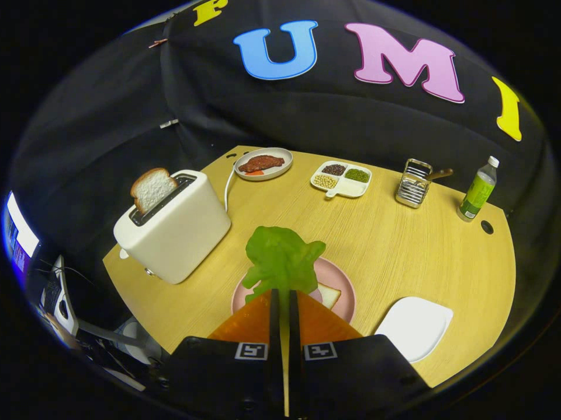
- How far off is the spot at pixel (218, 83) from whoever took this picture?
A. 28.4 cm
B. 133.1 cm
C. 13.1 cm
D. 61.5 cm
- D
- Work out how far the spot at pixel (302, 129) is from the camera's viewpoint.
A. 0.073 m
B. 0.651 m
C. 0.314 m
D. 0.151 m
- B
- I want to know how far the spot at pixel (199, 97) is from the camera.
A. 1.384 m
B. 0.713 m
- B
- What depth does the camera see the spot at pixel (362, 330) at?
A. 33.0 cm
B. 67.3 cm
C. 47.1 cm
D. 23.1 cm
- D
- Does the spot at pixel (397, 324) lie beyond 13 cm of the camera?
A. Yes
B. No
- A
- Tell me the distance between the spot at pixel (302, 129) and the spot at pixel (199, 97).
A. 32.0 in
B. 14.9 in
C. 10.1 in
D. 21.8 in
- D
